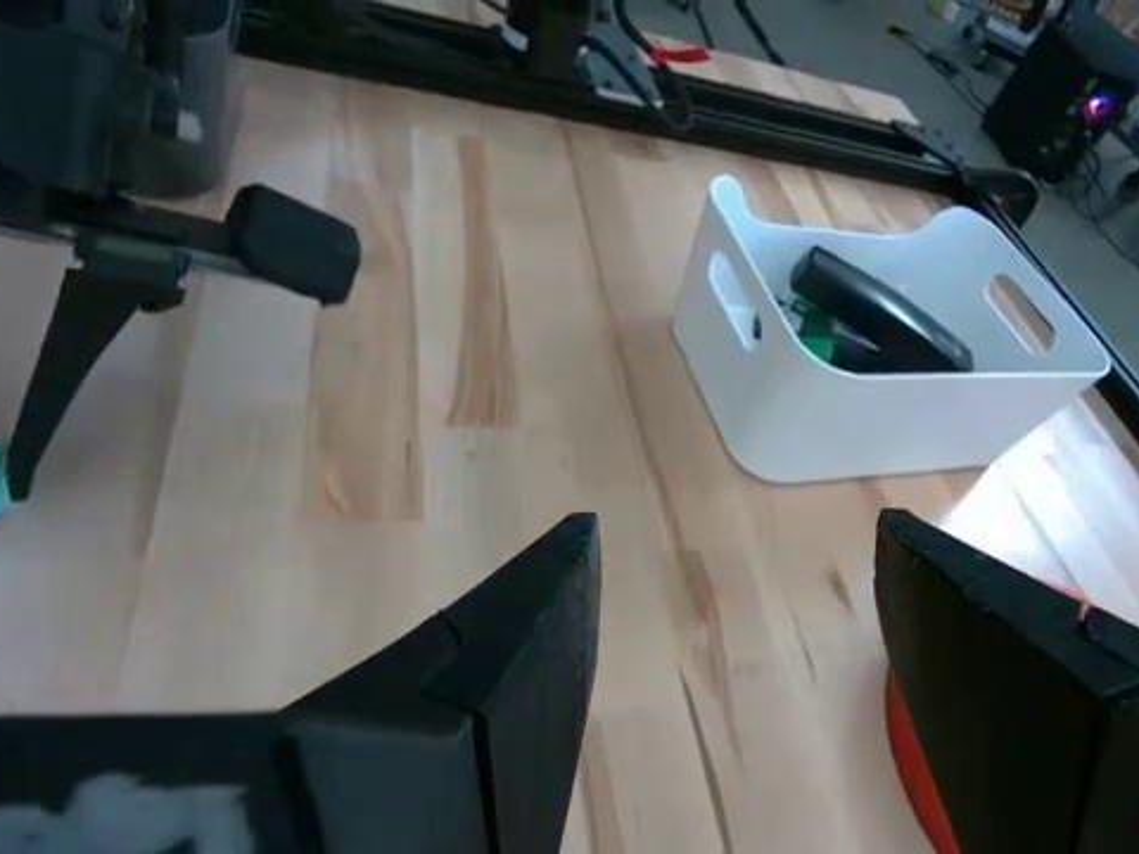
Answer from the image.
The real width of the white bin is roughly 21.1 centimetres.
